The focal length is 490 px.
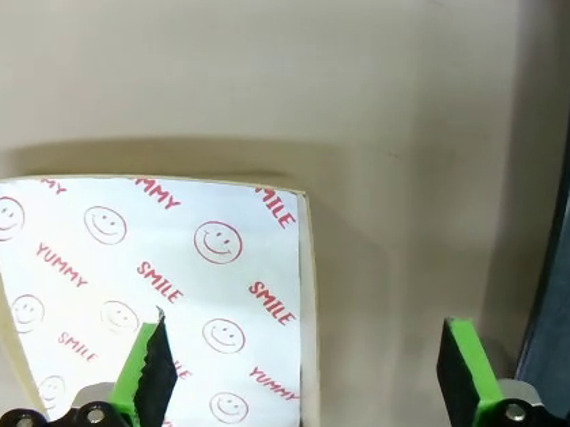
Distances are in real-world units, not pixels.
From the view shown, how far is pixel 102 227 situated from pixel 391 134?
0.364ft

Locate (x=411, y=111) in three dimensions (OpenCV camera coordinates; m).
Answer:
(0.038, -0.031, 0.143)

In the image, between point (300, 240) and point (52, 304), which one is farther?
point (52, 304)

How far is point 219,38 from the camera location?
14.1 centimetres

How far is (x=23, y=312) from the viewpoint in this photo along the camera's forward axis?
18.6 cm

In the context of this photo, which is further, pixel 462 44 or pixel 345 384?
pixel 345 384

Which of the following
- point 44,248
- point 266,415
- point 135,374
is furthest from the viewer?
point 266,415

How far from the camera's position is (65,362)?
20.5 cm

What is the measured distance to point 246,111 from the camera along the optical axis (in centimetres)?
15.1

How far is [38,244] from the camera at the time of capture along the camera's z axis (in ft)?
0.610

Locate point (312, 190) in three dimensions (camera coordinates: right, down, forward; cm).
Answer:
(0.9, -0.8, 16.0)

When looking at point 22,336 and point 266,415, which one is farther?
point 266,415

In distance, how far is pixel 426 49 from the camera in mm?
133

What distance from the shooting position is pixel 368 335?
0.603ft

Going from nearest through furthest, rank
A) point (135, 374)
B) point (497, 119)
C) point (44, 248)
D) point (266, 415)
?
point (135, 374)
point (497, 119)
point (44, 248)
point (266, 415)

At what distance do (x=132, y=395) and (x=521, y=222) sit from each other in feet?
0.435

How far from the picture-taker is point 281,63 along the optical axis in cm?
14.2

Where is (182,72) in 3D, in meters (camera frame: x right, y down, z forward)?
(-0.032, -0.044, 0.148)

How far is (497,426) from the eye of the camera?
85 mm

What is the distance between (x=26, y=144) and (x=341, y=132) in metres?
0.118

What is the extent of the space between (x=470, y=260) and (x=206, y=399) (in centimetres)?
13.0

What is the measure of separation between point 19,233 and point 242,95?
0.108 metres

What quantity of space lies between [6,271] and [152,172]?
78 millimetres
